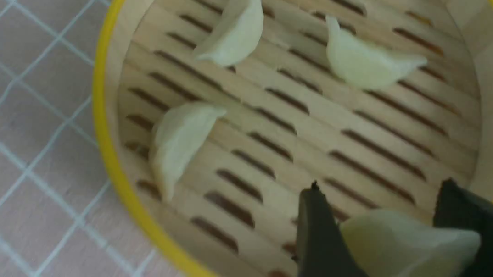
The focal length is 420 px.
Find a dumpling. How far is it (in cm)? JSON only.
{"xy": [232, 41], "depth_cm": 23.6}
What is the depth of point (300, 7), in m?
0.262
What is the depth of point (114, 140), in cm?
21.7
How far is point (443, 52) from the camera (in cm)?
24.4
